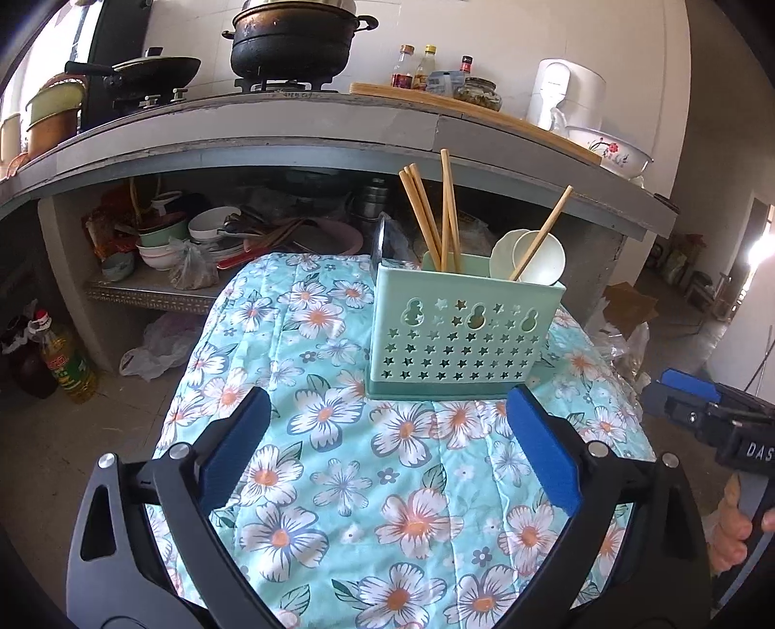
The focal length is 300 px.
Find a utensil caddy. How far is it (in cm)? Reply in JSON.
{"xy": [466, 335], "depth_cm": 27.1}
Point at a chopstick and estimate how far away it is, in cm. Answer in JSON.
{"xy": [539, 239], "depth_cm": 21.3}
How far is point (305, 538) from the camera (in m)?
0.168
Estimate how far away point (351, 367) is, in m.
0.325
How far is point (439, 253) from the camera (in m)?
0.289
